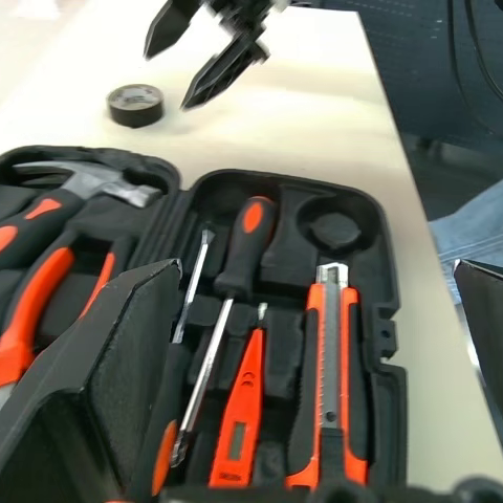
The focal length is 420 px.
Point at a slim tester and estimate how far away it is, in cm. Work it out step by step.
Position in the image: (239, 420)
Edge pixels: (226, 405), (261, 412)
Size in the image = sqrt((261 - 226)**2 + (412 - 405)**2) = 36 px
Physical size ~ 1.7 cm
Distance from the camera = focal length * physical size / size in the image = 420 * 1.7 / 36 = 19.8 cm
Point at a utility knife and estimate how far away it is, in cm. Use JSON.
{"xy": [328, 378], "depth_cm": 21.2}
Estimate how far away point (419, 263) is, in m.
0.30
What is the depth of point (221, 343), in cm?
22.3
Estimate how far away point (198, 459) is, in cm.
18.9
